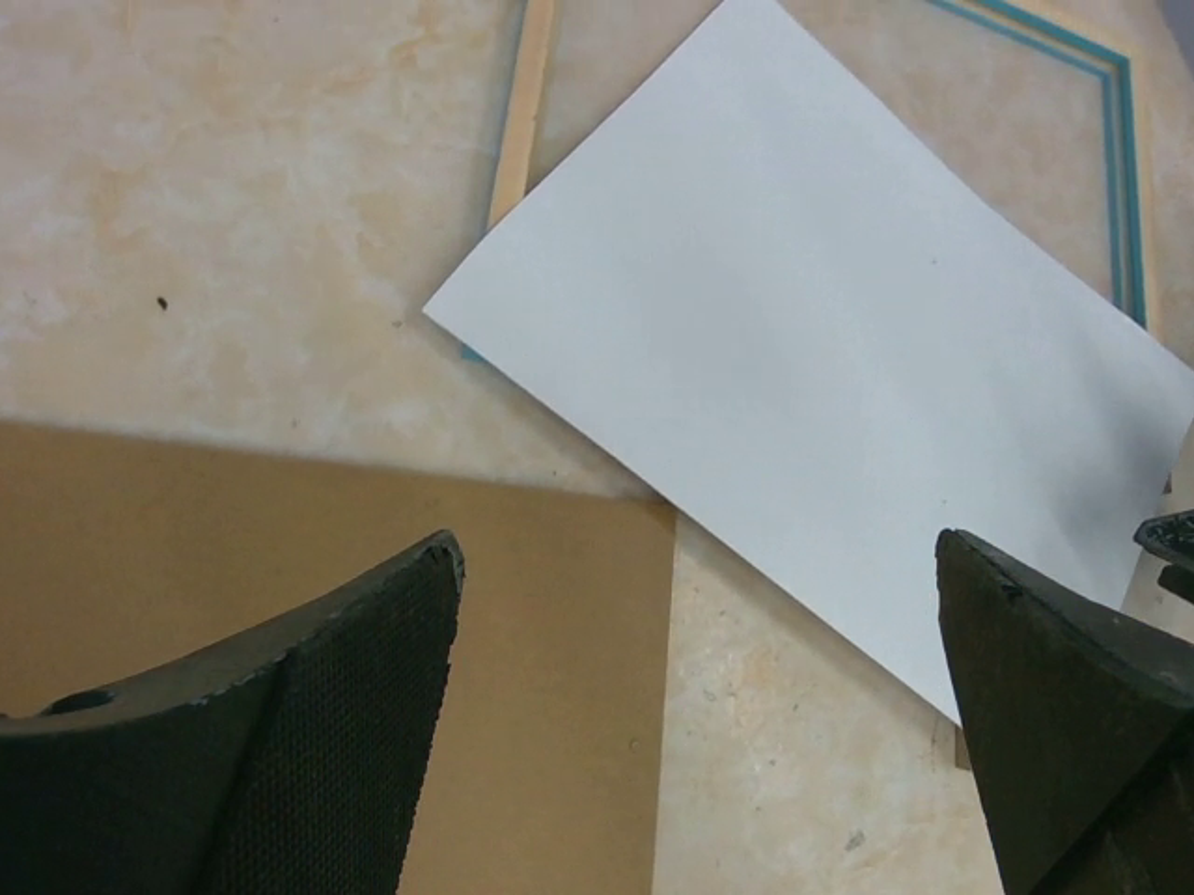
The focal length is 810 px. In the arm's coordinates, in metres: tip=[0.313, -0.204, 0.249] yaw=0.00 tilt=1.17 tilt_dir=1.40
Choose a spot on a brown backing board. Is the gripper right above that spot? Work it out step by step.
Brown backing board: at (101, 549)
Where the gripper would land: (511, 619)
Offset right in the image ≈ -0.159 m
Offset up in the image ≈ 0.023 m
Image right, in the arm's axes = (cos(yaw), sin(yaw)) = (cos(0.00), sin(0.00)) = (1.000, 0.000)
Image up, in the arm's axes = (-sin(yaw), cos(yaw)) = (0.000, 1.000)
Move = offset right × image right + offset up × image up = -0.159 × (1.000, 0.000) + 0.023 × (0.000, 1.000) = (-0.159, 0.023) m
New position = tip + move = (0.313, -0.204) + (-0.159, 0.023) = (0.154, -0.181) m
Distance to move = √((-0.159)² + 0.023²) = 0.161 m
Lined up (within 0.02 m)? 0.161 ≥ 0.02, so no
